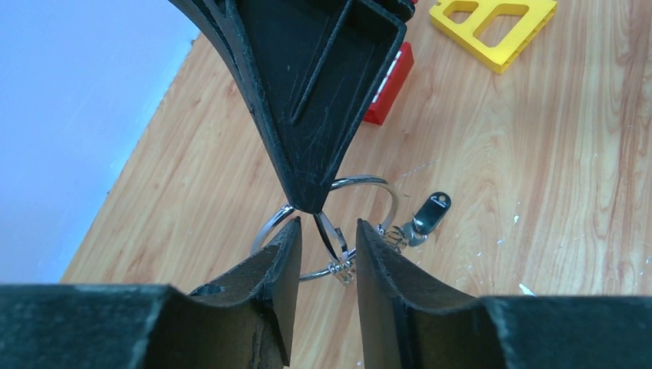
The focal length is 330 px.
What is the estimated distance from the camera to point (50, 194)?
1.573 ft

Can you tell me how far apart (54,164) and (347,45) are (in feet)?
1.77

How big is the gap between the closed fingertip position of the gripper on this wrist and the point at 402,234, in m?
0.20

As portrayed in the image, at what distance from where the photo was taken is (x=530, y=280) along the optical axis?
277 mm

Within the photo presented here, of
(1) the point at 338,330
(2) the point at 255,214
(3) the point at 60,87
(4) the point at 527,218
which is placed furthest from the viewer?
(3) the point at 60,87

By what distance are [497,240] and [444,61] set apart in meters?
0.22

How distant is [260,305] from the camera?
65 mm

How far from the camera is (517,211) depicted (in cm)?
30.2

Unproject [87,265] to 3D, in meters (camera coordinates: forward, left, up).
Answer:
(0.482, 0.359, -0.115)

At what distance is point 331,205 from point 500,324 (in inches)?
13.45

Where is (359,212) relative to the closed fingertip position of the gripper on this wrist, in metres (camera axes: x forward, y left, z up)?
(0.210, -0.031, -0.010)

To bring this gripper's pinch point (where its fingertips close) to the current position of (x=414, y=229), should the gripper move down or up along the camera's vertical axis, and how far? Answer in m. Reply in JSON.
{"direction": "down", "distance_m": 0.024}

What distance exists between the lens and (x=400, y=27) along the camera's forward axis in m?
0.12

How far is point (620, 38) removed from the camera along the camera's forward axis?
329mm

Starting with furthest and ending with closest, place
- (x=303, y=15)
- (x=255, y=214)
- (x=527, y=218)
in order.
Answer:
(x=255, y=214)
(x=527, y=218)
(x=303, y=15)

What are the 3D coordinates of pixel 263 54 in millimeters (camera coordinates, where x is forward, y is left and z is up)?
(118, 24, 47)

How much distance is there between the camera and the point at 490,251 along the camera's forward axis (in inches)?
11.71

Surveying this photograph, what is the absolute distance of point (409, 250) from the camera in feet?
1.06

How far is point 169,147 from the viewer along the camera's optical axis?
1.700 ft

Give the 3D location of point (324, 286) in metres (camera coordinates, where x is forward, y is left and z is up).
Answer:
(0.341, 0.008, -0.101)

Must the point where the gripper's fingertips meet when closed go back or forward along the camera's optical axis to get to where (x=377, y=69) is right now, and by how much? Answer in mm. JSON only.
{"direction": "back", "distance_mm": 21}

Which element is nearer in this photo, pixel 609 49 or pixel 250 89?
pixel 250 89

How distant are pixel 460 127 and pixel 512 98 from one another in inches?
2.35

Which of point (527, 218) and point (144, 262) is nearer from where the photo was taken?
point (527, 218)

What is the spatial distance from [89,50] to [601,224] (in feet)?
2.19

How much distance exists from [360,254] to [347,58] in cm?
7.4

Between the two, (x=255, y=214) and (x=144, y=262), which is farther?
(x=144, y=262)
